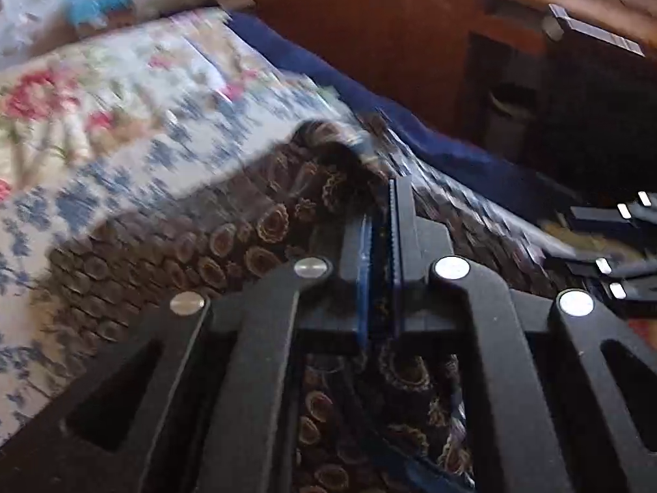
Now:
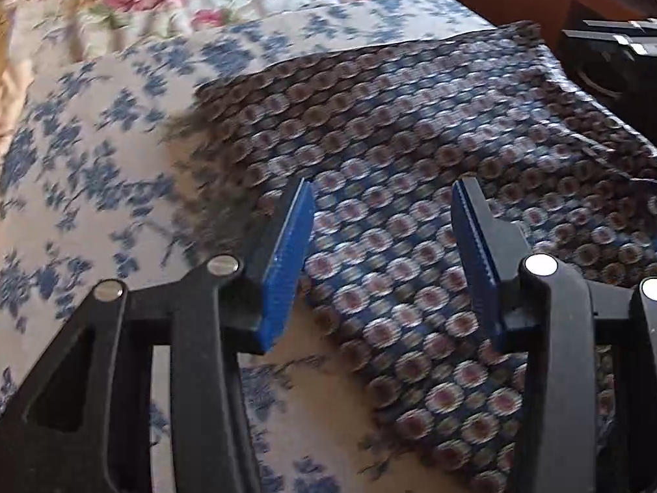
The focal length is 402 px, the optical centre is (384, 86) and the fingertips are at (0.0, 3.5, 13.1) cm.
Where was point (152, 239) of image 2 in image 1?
[37, 399]
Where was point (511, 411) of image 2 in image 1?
out of view
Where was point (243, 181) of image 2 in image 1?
[93, 344]
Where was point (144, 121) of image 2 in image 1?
[15, 284]
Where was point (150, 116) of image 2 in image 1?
[19, 279]
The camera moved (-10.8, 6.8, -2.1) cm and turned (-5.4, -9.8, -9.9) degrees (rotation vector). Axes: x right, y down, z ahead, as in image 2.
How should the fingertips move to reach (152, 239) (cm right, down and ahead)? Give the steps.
Same point in image 1: (37, 399)
Lens distortion: too large to triangulate
Depth ≈ 20.9 cm
Right of the camera ≈ -14.7 cm
Down from the camera ≈ 9.6 cm
From the fingertips = (right, down, depth) − fingertips = (-14.7, 9.6, 20.9) − (0.0, 3.5, 13.1) = (-14.7, 6.1, 7.8) cm
Is that point where the fingertips would close? no
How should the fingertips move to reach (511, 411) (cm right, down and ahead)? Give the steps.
Same point in image 1: out of view, so can't triangulate
Depth ≈ 14.4 cm
Right of the camera ≈ 6.4 cm
Down from the camera ≈ 16.3 cm
From the fingertips = (right, down, depth) − fingertips = (6.4, 16.3, 14.4) − (0.0, 3.5, 13.1) = (6.4, 12.8, 1.3) cm
Is that point where the fingertips would close? no
